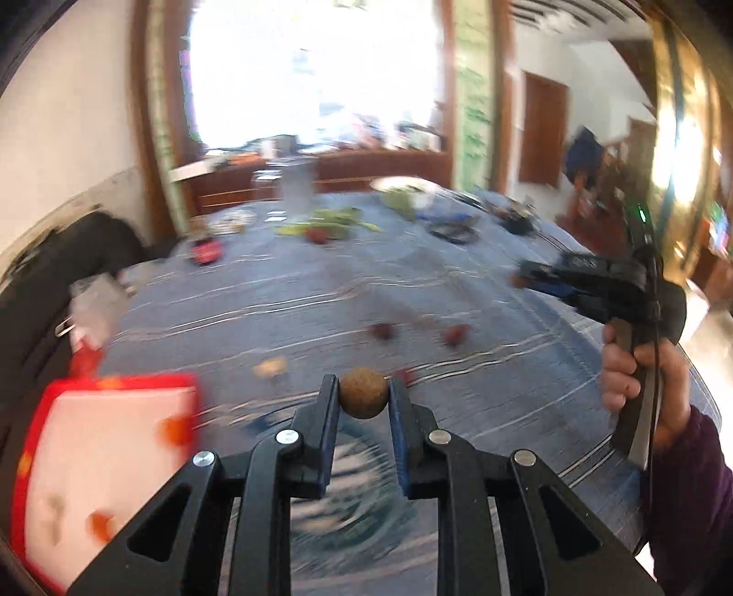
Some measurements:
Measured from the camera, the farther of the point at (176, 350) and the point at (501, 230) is the point at (501, 230).
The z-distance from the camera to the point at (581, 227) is 2.225 meters.
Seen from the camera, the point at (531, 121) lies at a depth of 2.967 meters.
